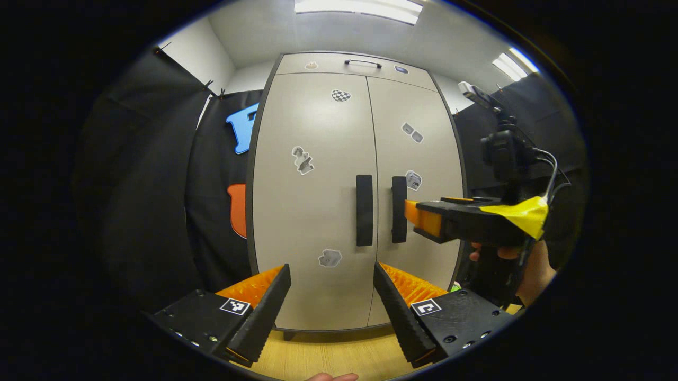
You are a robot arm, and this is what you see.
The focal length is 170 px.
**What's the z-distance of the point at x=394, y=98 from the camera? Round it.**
Approx. 34cm

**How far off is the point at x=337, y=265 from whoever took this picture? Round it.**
Approx. 30cm

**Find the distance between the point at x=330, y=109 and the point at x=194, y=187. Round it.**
Approx. 76cm

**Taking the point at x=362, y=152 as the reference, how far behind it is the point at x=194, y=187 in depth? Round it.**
Approx. 28cm

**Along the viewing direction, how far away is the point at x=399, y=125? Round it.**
Approx. 33cm

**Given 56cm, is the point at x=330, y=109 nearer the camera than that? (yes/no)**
Yes

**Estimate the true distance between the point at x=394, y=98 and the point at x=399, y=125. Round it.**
Approx. 10cm

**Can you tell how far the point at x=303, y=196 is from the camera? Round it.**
Approx. 30cm

